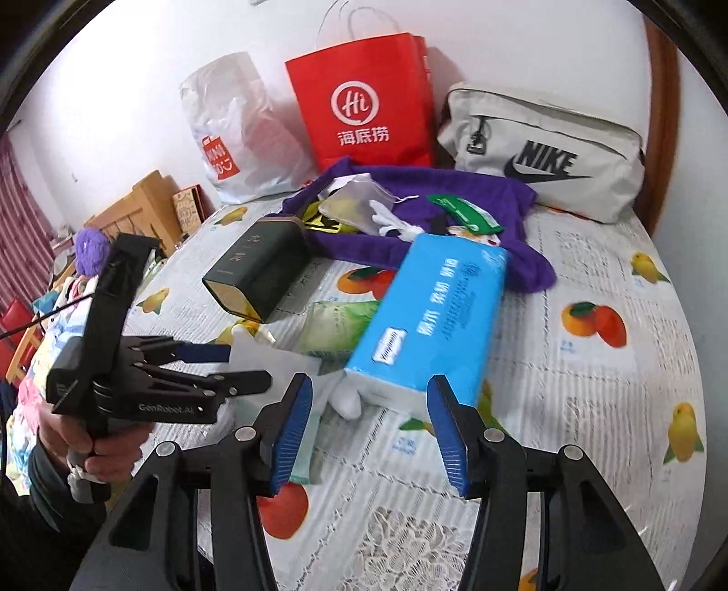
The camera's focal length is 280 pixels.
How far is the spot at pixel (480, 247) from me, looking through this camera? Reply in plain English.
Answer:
The camera sees the spot at pixel (480, 247) at a depth of 228 millimeters.
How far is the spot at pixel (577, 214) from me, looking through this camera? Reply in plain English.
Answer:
The camera sees the spot at pixel (577, 214) at a depth of 336 millimeters.
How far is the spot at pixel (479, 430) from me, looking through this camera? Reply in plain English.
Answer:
The camera sees the spot at pixel (479, 430) at a depth of 79 millimeters.
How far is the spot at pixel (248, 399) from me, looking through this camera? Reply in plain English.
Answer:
The camera sees the spot at pixel (248, 399) at a depth of 212 millimeters.
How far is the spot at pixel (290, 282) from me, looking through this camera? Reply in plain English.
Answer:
The camera sees the spot at pixel (290, 282) at a depth of 325 millimeters.
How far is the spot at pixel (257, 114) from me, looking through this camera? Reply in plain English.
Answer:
The camera sees the spot at pixel (257, 114) at a depth of 400 millimeters.
